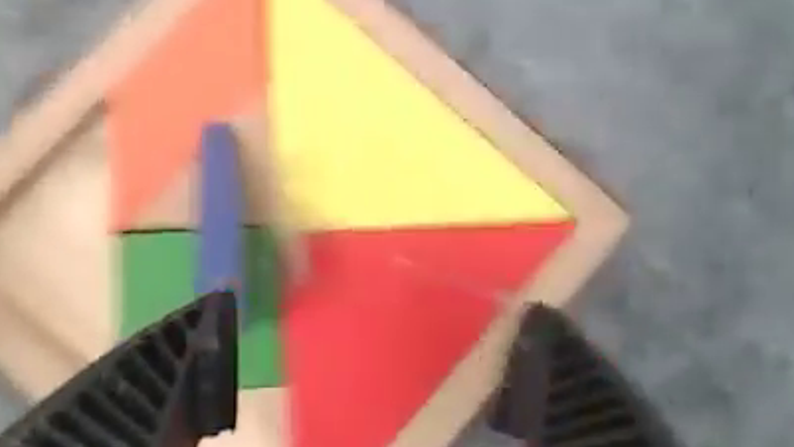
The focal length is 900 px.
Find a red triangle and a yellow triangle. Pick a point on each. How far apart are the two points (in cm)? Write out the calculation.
Red triangle: pixel (393, 305), depth: about 20.4 cm
Yellow triangle: pixel (375, 153), depth: about 21.0 cm
Offset in the image plane: about 3.5 cm
Depth offset = 21.0 - 20.4 = 0.6 cm
Total distance = sqrt(offset in the image plane^2 + depth offset^2) = sqrt(3.5^2 + 0.6^2) = 3.6 cm
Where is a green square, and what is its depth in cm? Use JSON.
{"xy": [159, 260], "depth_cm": 20.8}
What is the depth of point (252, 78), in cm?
21.3
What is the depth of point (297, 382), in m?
0.201
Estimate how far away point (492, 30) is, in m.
0.227
